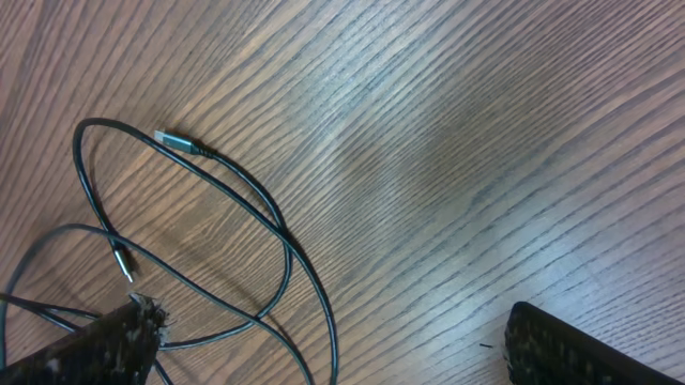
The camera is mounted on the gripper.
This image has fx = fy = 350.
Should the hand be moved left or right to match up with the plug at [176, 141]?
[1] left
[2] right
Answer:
[1] left
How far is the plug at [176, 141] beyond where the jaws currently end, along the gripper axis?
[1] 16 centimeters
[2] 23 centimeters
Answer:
[1] 16 centimeters
